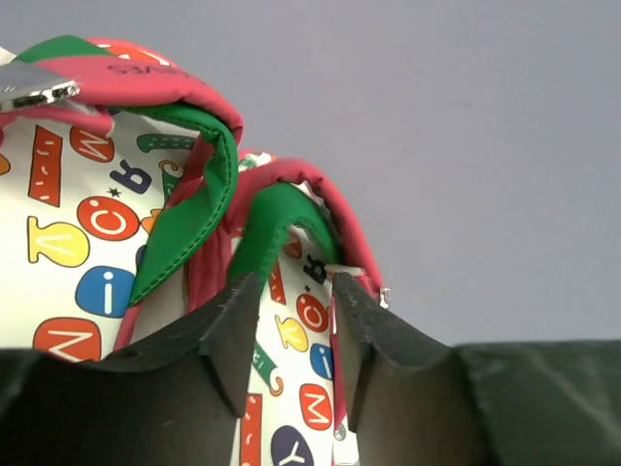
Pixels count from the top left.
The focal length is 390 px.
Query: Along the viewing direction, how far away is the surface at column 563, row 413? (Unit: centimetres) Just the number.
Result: 3.0
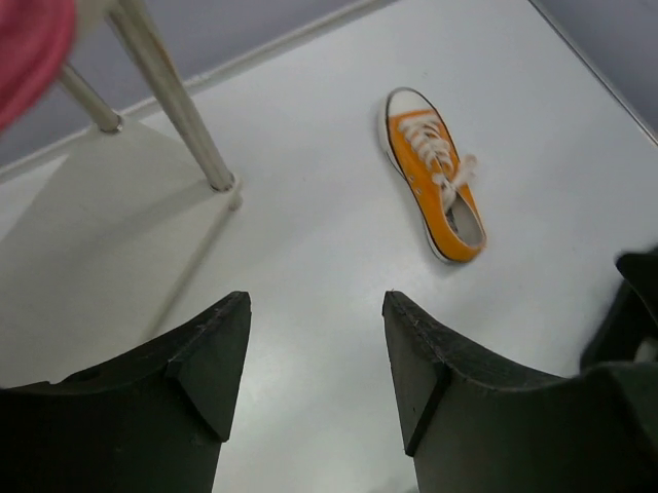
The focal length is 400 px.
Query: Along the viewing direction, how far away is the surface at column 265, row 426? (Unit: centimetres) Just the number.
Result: 45.9
